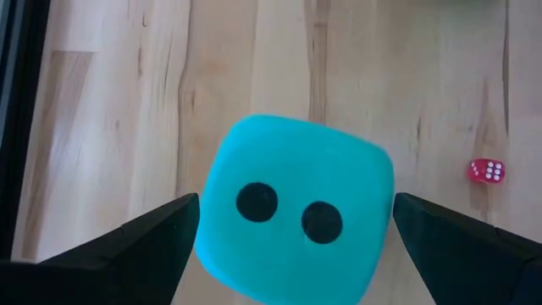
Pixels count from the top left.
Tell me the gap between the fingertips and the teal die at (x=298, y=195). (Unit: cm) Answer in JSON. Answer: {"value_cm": 0.5}
